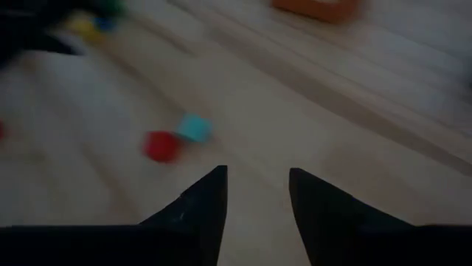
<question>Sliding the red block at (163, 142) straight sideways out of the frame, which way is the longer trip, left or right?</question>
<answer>right</answer>
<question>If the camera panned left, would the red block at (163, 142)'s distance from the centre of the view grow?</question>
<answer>no</answer>
